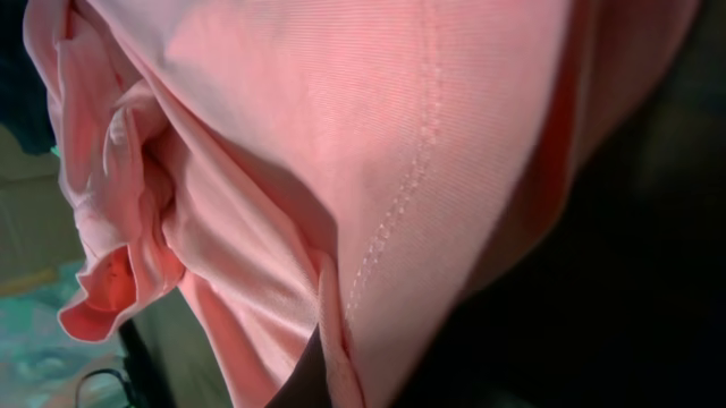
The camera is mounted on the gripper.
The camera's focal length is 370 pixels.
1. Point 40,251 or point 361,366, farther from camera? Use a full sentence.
Given point 40,251 and point 361,366, the farther one from the lens is point 40,251.
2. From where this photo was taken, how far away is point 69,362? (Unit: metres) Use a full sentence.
The depth at point 69,362 is 0.834 m.
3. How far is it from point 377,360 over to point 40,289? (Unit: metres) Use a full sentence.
As the crow flies, point 377,360 to point 40,289 is 0.984 m.
